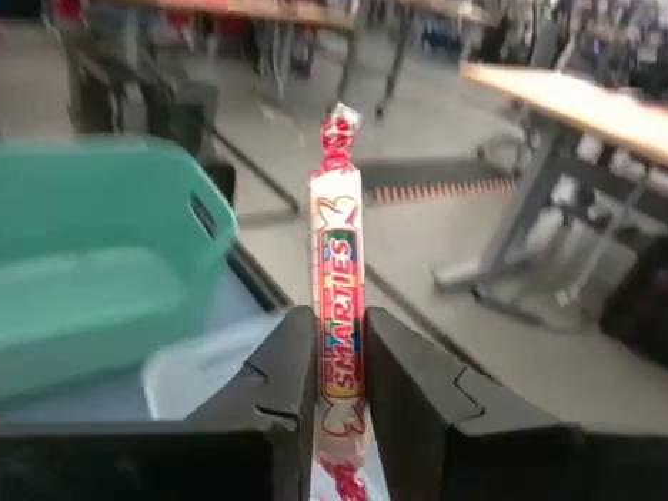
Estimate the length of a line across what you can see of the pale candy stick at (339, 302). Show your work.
Real size ~ 1.1 cm
Edge pixels: (313, 303), (364, 302)
Apparent size = sqrt((364 - 313)**2 + (303 - 302)**2) = 51 px
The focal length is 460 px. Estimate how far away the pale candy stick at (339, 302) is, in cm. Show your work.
Distance from the camera = focal length * real size / apparent size = 460 * 1.1 / 51 = 9.9 cm
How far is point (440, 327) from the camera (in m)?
1.866
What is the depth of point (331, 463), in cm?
9.7
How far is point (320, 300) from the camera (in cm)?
10.2
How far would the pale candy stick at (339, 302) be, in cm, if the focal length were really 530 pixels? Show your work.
Distance from the camera = focal length * real size / apparent size = 530 * 1.1 / 51 = 11.4 cm
